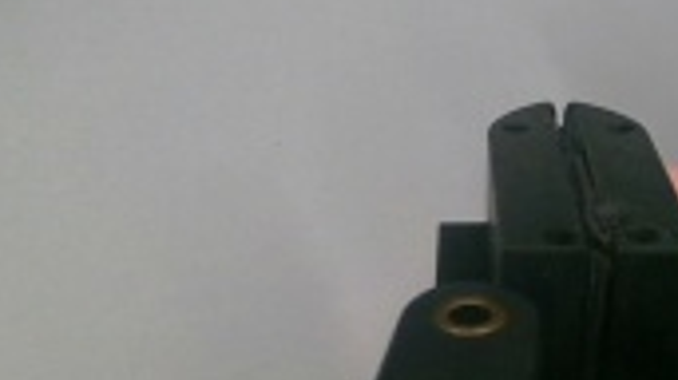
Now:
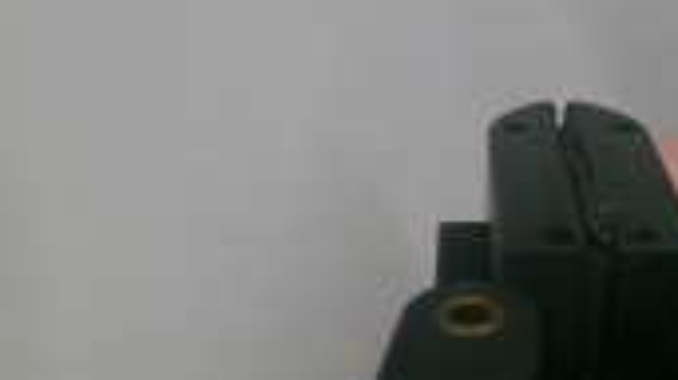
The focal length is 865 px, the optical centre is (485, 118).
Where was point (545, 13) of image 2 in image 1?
[530, 63]
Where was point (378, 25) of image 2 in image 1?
[387, 74]
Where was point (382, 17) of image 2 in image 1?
[390, 68]
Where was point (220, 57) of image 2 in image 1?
[252, 102]
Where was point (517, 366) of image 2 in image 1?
on the gripper
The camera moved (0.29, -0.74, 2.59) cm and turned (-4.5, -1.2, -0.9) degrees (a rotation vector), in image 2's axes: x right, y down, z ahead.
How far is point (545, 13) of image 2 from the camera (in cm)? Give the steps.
Same point in image 1: (530, 63)
Lens distortion: small
Without the rotation = (530, 63) rotated by (4.5, 1.2, 0.9) degrees = (550, -5)
Disparity in y = -5 - 13 = -18 px
Pixels from centre = -5 - 118 = -123 px
Depth = (focal length * move down - pixels from centre * move ahead) / disparity = (865 * (-0.74) - (-123) * 2.59) / (-18) = (-640.1 - (-318.57)) / (-18) = -321.53 / (-18) = 17.9 cm
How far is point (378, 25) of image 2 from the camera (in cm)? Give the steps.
Same point in image 1: (387, 74)
Lens distortion: small
Without the rotation = (387, 74) rotated by (4.5, 1.2, 0.9) degrees = (406, 4)
Disparity in x = 406 - 378 = 28 px
Pixels from centre = 406 - 485 = -79 px
Depth = (focal length * move right - pixels from centre * move ahead) / disparity = (865 * 0.29 - (-79) * 2.59) / 28 = (250.85 - (-204.61)) / 28 = 455.46 / 28 = 16.3 cm
